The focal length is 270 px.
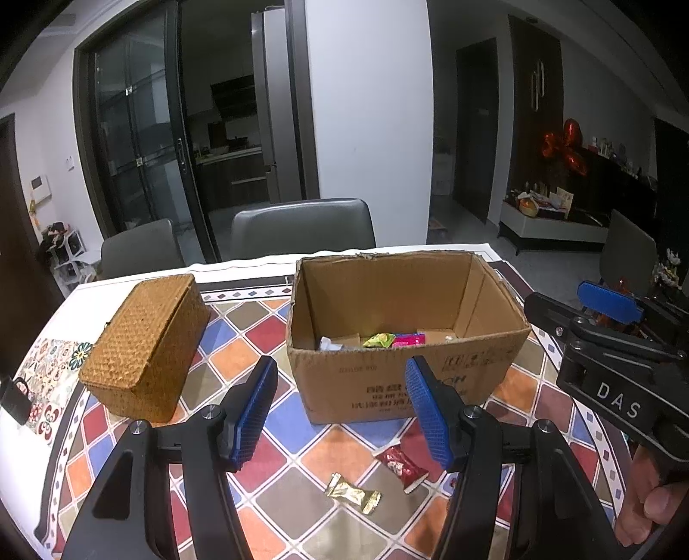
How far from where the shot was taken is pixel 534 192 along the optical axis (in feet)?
5.763

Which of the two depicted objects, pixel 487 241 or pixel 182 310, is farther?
pixel 487 241

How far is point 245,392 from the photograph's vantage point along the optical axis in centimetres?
8.9

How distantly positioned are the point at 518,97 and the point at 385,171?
5.568ft

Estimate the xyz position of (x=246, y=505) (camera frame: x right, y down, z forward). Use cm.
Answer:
(-10.6, 23.8, 21.1)

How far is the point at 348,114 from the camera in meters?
1.041

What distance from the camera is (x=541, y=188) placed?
6.031 feet

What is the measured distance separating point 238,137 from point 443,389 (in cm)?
378.7

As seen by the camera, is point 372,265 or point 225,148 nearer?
point 372,265

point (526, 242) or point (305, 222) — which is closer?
point (305, 222)

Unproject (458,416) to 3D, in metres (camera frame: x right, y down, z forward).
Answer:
(0.039, 0.042, 0.076)

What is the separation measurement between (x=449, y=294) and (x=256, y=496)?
0.361 m

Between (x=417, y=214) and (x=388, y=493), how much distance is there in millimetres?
1380

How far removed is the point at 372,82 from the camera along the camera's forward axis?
36.96 inches

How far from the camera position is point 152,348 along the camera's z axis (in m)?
0.286

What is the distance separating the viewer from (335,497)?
222 mm

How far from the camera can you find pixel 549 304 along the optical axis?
0.111 meters

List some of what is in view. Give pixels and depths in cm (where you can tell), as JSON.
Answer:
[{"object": "gold candy", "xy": [353, 493], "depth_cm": 22.0}, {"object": "woven lidded basket", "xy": [147, 345], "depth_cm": 29.1}, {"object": "dark mug", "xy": [15, 399]}, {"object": "open cardboard box", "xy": [398, 381], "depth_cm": 23.4}, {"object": "red packet", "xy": [401, 468], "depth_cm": 23.2}]
